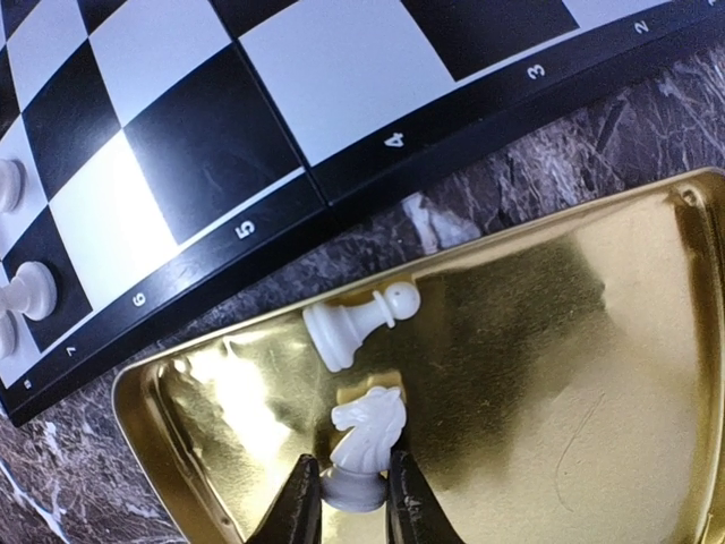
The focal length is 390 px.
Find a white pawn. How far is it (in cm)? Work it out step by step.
Position in the image: (357, 323)
Edge pixels: (313, 343), (421, 300)
Size in the image = sqrt((421 - 313)^2 + (343 - 300)^2) = 116 px
Physical size ≈ 2.4 cm
Distance from the camera = focal length * physical size / size in the image = 390 * 2.4 / 116 = 8.1 cm
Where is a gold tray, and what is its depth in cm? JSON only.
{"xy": [566, 374], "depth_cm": 8.4}
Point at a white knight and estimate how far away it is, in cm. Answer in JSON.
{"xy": [366, 436], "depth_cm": 8.7}
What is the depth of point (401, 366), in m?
0.09
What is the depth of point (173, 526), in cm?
11.2
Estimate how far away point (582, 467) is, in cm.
8.8
